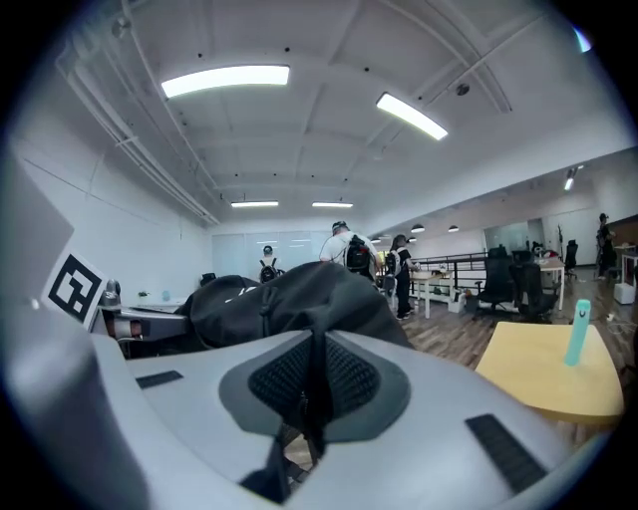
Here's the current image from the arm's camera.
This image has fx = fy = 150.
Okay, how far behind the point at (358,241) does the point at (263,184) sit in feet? 8.2 feet.
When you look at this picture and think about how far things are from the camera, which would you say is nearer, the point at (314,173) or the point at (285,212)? The point at (314,173).
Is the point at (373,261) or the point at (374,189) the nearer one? The point at (373,261).
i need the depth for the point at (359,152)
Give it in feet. 10.3 feet.
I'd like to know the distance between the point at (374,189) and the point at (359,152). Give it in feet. 5.8 feet.
